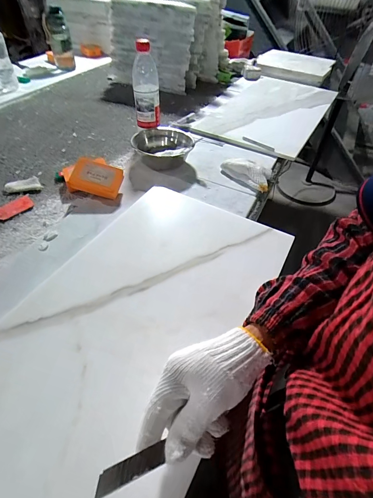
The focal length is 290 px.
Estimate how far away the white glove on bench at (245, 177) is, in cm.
67.6
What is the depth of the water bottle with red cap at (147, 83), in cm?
73.2
